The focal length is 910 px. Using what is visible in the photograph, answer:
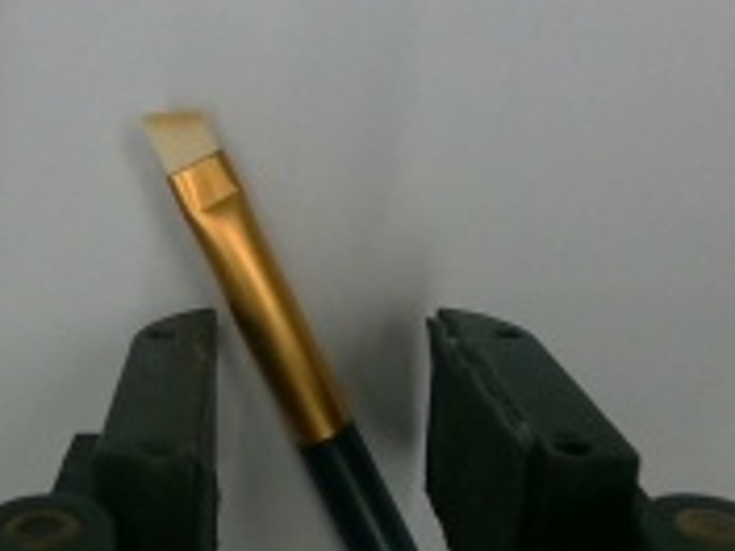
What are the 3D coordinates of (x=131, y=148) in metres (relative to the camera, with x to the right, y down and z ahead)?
(-0.028, -0.015, 0.104)

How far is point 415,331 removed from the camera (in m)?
0.114

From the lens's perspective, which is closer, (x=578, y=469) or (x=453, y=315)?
(x=578, y=469)

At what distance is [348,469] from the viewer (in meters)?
0.110

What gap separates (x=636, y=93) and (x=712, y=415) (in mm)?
43

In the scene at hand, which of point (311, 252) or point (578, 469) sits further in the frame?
point (311, 252)

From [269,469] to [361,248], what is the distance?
0.031 metres

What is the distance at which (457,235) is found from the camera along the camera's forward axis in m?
0.113

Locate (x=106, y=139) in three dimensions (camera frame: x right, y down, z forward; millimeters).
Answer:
(-30, -16, 103)

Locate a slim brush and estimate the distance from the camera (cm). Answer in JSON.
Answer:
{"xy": [286, 319], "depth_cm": 10.5}

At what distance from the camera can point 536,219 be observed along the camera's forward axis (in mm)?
114

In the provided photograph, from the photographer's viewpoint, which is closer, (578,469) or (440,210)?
(578,469)

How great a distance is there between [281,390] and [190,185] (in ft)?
0.086

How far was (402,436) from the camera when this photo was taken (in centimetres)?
11.7

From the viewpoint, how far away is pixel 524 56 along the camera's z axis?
110 mm

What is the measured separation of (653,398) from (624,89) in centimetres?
3.9

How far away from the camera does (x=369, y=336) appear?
0.113 m

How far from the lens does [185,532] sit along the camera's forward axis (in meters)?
0.070
